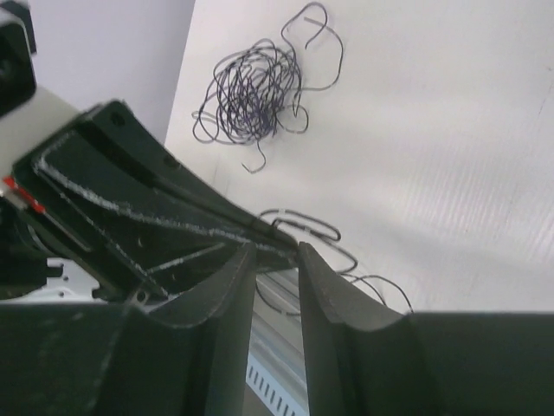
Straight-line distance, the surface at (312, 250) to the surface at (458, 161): 19.1cm.
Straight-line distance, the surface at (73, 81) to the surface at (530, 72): 65.3cm.
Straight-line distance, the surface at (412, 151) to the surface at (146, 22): 58.4cm.
